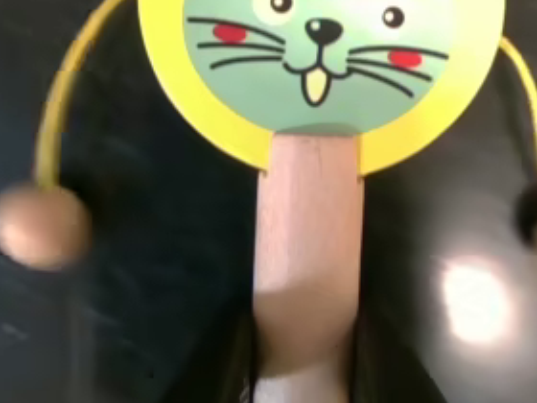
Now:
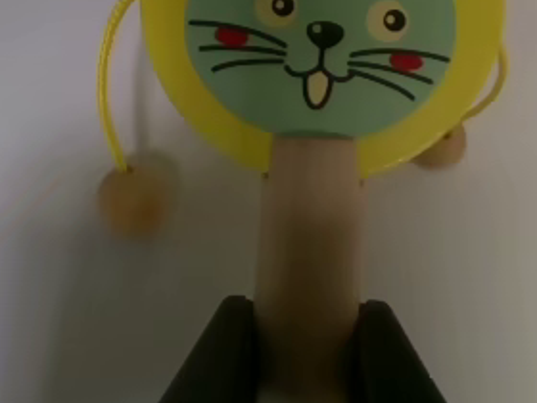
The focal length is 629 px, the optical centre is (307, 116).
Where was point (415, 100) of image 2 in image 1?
moved
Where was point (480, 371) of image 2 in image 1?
out of view
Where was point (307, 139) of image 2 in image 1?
moved
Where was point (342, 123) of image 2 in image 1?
moved
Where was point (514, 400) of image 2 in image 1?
out of view
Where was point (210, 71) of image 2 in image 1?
moved
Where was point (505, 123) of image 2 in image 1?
out of view
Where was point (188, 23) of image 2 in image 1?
moved
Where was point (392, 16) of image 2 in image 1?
moved
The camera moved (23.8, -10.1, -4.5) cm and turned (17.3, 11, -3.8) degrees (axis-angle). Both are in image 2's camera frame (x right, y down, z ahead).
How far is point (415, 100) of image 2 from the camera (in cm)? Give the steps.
In image 1: it moved, so can't triangulate
Depth ≈ 9.1 cm
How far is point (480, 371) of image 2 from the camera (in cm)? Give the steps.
In image 1: out of view, so can't triangulate
Depth ≈ 14.3 cm
